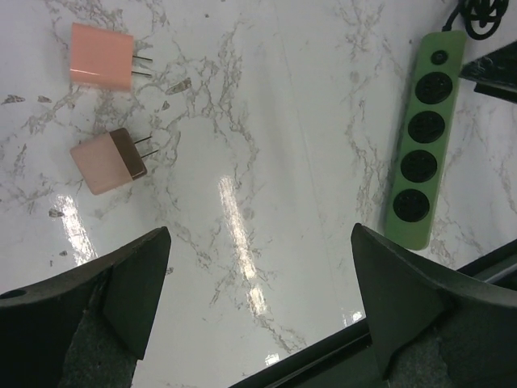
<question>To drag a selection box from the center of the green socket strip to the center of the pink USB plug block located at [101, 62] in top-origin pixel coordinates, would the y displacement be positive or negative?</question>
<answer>negative</answer>
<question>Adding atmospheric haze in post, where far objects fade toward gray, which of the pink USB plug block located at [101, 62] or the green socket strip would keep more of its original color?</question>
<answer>the pink USB plug block</answer>
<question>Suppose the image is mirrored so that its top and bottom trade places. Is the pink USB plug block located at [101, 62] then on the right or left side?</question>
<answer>left</answer>
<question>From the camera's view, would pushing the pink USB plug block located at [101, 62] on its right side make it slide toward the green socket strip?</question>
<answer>no</answer>
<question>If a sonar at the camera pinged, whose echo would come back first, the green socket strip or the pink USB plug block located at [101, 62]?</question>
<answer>the pink USB plug block</answer>
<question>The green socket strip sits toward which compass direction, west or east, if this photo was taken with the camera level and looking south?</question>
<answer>west</answer>
